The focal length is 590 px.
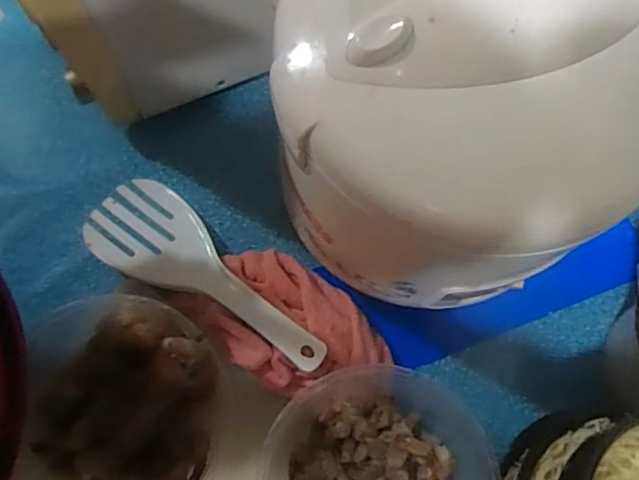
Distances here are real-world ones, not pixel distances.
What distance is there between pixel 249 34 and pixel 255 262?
0.655 feet

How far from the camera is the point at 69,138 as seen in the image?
0.577 meters

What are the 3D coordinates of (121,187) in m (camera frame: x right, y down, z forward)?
(-0.189, -0.050, 0.558)

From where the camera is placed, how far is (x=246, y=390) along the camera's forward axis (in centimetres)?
49.2

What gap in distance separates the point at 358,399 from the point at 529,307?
18.8 centimetres

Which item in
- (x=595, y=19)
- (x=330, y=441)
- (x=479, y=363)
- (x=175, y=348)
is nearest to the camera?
(x=595, y=19)

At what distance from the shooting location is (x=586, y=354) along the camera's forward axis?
54.0 centimetres

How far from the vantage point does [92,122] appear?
1.903ft

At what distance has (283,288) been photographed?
520mm

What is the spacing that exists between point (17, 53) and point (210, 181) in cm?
23.9

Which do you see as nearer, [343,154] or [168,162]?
[343,154]

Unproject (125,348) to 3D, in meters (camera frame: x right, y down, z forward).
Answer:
(-0.133, 0.075, 0.403)

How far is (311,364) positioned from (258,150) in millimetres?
225

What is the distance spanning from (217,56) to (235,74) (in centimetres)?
4.4

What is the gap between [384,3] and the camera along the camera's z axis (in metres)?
0.314

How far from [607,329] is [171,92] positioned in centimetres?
45.9

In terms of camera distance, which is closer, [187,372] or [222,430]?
[187,372]

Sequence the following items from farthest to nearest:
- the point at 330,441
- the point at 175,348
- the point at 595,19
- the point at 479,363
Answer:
the point at 479,363
the point at 330,441
the point at 175,348
the point at 595,19

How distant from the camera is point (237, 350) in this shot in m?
0.488

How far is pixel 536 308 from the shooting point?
1.810 feet

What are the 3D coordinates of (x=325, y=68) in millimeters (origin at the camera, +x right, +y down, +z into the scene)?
(3, -93, 317)

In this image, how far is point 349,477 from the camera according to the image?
0.472 meters

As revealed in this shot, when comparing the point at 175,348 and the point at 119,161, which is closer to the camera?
the point at 175,348
